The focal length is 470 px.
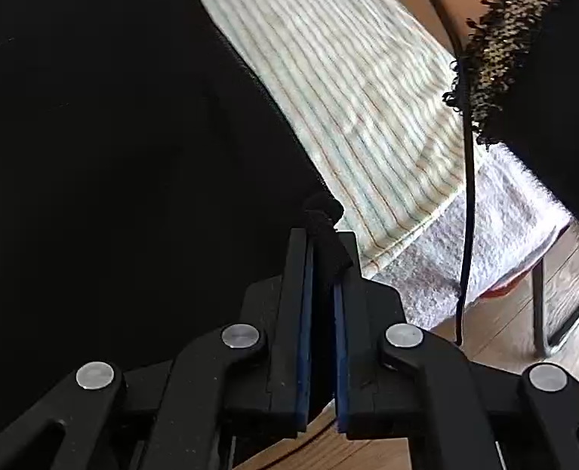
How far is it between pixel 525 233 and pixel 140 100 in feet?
0.763

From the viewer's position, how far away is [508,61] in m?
0.143

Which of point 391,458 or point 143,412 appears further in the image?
point 391,458

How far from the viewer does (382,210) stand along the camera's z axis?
21.3 centimetres

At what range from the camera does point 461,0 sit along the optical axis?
0.505 feet

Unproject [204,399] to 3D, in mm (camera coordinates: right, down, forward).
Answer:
(-14, 27, 71)

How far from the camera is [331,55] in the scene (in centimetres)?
25.6

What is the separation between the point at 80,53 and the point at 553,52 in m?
0.182

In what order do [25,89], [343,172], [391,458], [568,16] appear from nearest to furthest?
[568,16] → [25,89] → [343,172] → [391,458]

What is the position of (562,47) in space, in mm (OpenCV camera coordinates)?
(93, -59, 128)

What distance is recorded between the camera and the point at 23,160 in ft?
0.477

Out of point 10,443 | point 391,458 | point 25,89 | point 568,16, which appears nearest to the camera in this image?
point 10,443

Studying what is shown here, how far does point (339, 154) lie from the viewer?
0.219 m

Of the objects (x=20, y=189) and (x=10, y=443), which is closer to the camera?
(x=10, y=443)

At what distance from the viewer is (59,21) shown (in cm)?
16.7

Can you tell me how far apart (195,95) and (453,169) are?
150 mm

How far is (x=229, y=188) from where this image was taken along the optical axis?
17.6 centimetres

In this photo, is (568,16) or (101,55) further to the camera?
(101,55)

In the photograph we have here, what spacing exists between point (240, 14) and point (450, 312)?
0.193 m

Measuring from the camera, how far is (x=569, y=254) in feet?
3.416

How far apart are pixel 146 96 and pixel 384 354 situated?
0.464ft

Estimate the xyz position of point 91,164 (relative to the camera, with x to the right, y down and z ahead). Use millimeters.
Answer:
(-71, -22, 155)

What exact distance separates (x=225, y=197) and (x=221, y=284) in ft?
0.111
